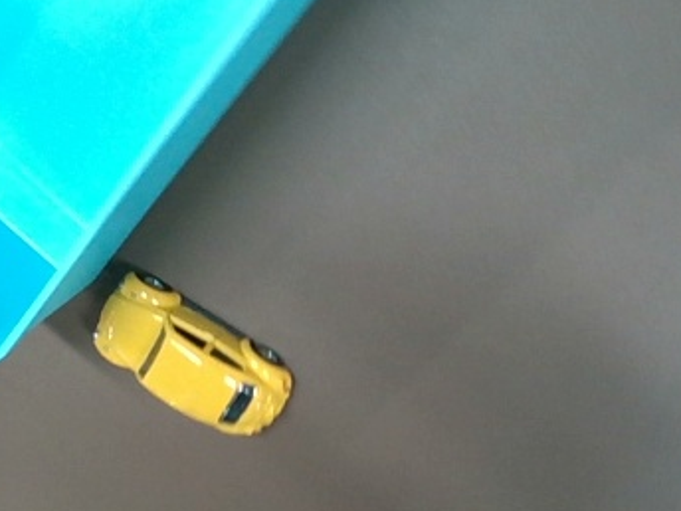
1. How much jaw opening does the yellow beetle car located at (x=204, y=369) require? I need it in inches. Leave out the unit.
1.9
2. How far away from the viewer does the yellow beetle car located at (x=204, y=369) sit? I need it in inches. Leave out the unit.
15.2
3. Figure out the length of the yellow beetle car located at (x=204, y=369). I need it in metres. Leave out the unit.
0.105
